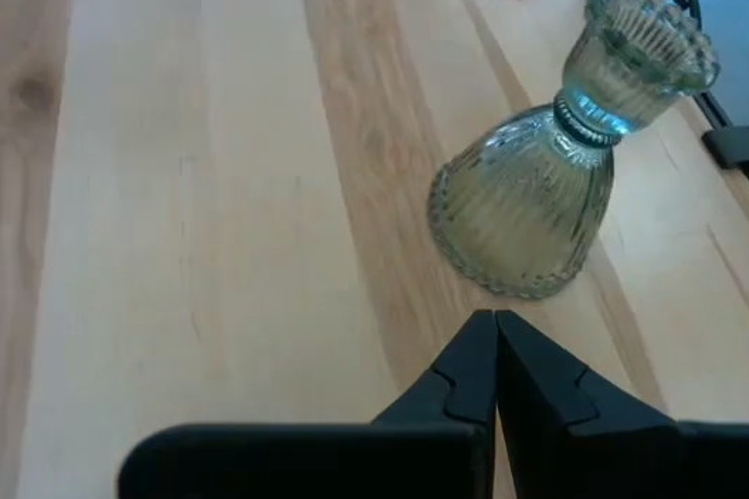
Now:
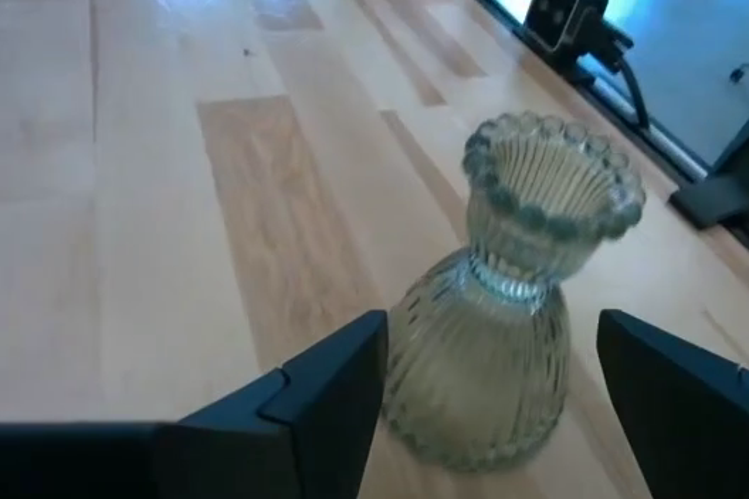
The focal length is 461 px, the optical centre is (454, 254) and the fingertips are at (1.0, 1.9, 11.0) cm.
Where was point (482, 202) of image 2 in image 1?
[596, 39]
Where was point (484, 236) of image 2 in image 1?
[580, 78]
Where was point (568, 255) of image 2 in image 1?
[651, 100]
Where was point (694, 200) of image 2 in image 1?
[723, 141]
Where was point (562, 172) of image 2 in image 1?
[657, 36]
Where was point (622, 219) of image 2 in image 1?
[699, 78]
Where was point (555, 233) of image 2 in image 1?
[649, 74]
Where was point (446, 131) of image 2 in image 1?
[515, 23]
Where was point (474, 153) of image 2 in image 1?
[598, 1]
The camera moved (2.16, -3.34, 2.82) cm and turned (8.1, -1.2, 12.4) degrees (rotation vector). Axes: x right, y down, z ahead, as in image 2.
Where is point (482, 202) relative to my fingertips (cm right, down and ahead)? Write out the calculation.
Same point in image 1: (596, 39)
Lens distortion: small
Corrected for the turn = (596, 39) rotated by (-8.1, 1.2, -12.4) degrees = (558, 88)
Shift in y = 88 - 202 = -114 px
Pixels from centre = 88 - 254 = -166 px
Depth = (focal length * move down - pixels from centre * move ahead) / shift = (461 * (-3.34) - (-166) * 2.82) / (-114) = (-1539.74 - (-468.12)) / (-114) = -1071.62 / (-114) = 9.4 cm
Right of the camera = (x - centre x) * depth / focal length = (482 - 454) * 9.4 / 461 = 0.6 cm
Down from the camera = (y - centre y) * depth / focal length = (202 - 254) * 9.4 / 461 = -1.1 cm
Offset = (right, down, depth) - fingertips = (0.6, -1.1, 9.4) - (1.0, 1.9, 11.0) = (-0.4, -3.0, -1.6) cm
Between the fingers? no
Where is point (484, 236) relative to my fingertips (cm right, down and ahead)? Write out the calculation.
Same point in image 1: (580, 78)
Lens distortion: small
Corrected for the turn = (580, 78) rotated by (-8.1, 1.2, -12.4) degrees = (552, 126)
Shift in y = 126 - 236 = -110 px
Pixels from centre = 126 - 254 = -128 px
Depth = (focal length * move down - pixels from centre * move ahead) / shift = (461 * (-3.34) - (-128) * 2.82) / (-110) = (-1539.74 - (-360.96)) / (-110) = -1178.78 / (-110) = 10.7 cm
Right of the camera = (x - centre x) * depth / focal length = (484 - 454) * 10.7 / 461 = 0.7 cm
Down from the camera = (y - centre y) * depth / focal length = (236 - 254) * 10.7 / 461 = -0.4 cm
Offset = (right, down, depth) - fingertips = (0.7, -0.4, 10.7) - (1.0, 1.9, 11.0) = (-0.3, -2.3, -0.3) cm
Between the fingers? no
